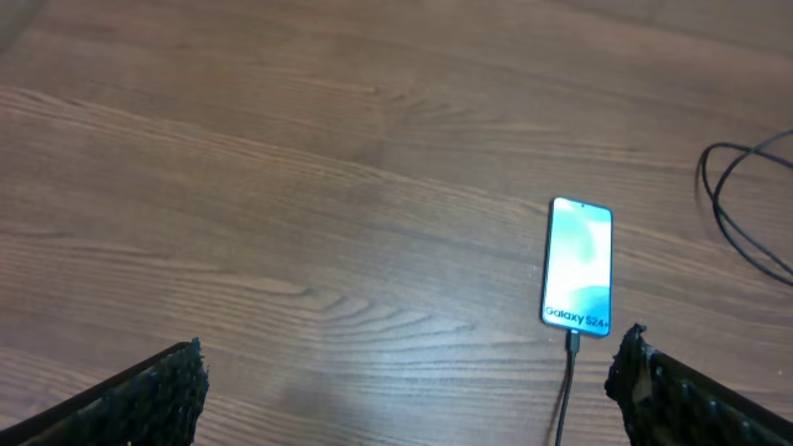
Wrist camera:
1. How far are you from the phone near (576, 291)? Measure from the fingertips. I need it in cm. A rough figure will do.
41 cm.
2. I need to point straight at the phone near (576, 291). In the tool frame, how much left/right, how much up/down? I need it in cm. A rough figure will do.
20 cm right, 19 cm down.
